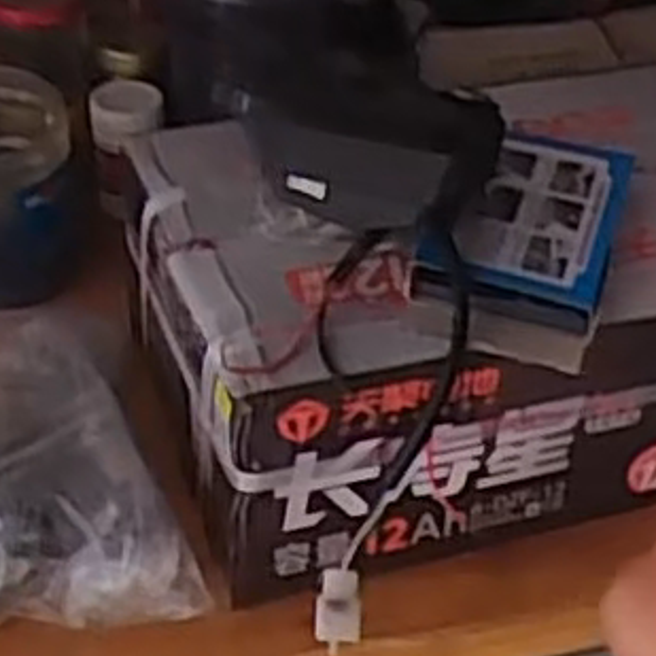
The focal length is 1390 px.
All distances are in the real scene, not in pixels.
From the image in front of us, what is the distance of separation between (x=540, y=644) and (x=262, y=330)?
0.200 meters

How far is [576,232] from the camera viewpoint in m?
0.615

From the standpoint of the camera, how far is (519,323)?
1.928 feet

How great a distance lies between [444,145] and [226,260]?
14.4cm

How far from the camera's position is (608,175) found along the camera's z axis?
0.655m

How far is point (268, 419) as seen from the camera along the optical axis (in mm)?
562

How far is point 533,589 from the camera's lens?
0.649 meters

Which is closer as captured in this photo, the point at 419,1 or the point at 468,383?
the point at 468,383

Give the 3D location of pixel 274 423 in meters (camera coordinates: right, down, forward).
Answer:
(-0.022, 0.039, 0.565)

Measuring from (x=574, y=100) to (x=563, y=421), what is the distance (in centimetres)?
20.4

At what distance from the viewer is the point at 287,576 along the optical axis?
24.55 inches

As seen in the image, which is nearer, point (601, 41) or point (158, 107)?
point (158, 107)

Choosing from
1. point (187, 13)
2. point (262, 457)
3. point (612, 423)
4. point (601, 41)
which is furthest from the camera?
point (601, 41)

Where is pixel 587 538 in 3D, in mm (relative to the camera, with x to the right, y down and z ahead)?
(125, 101, 664)

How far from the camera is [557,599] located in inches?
25.42

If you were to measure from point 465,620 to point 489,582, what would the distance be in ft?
0.079

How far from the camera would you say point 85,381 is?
0.645 m

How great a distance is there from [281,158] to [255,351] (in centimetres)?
8.8

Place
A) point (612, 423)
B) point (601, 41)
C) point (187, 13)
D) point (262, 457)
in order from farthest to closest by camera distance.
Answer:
1. point (601, 41)
2. point (187, 13)
3. point (612, 423)
4. point (262, 457)

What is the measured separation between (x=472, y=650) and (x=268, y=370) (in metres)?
0.172

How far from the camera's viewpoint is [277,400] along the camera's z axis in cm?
55.8

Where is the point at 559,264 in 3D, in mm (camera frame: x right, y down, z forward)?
(99, -27, 599)

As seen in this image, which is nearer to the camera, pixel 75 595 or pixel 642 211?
pixel 75 595
